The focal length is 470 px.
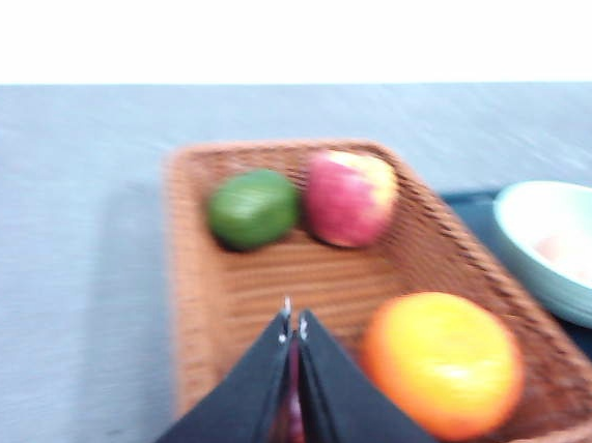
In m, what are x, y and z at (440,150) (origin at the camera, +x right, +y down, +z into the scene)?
(0.175, -0.086, 0.569)

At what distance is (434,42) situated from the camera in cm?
74.5

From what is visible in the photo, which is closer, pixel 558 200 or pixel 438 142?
pixel 558 200

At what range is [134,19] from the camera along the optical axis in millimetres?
625

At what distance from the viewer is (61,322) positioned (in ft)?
1.02

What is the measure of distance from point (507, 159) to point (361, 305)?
337 millimetres

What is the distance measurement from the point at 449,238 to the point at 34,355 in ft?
0.91

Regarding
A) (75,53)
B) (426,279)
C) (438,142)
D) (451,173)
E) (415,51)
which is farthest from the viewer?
(415,51)

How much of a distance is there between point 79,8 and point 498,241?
1.883 ft

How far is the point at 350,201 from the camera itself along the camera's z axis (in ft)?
1.11

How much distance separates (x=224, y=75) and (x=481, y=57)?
42.7 cm

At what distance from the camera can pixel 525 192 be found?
386 millimetres

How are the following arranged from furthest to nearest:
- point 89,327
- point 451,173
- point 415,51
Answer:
point 415,51
point 451,173
point 89,327

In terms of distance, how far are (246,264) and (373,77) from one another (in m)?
0.51

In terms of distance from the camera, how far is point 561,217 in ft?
1.32

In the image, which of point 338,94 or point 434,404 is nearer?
point 434,404

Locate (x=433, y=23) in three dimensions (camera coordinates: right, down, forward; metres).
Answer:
(0.213, -0.308, 0.725)

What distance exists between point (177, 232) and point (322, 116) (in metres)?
0.38

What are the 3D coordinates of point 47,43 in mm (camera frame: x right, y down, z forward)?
(-327, -234, 620)

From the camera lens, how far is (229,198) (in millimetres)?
338

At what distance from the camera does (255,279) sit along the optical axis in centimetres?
34.2

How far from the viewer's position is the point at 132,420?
10.26 inches

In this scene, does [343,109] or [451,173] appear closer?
[451,173]
